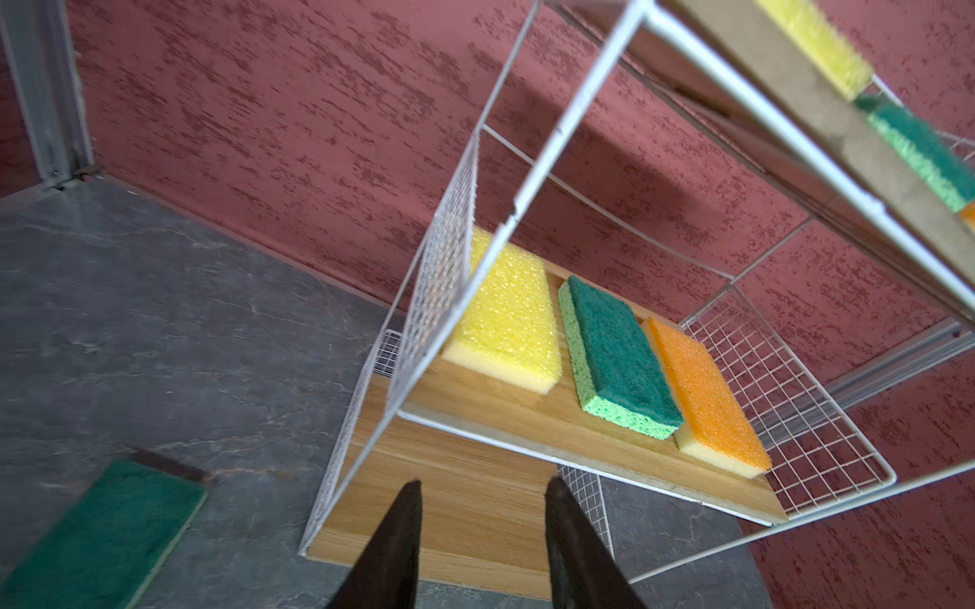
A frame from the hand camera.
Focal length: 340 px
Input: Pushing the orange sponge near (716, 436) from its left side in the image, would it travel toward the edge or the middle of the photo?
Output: the edge
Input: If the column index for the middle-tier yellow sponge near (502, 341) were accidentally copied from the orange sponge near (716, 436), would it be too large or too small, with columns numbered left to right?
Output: too large
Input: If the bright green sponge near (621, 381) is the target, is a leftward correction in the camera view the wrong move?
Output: yes
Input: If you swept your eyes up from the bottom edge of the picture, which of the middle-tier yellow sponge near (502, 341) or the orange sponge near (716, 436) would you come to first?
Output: the orange sponge
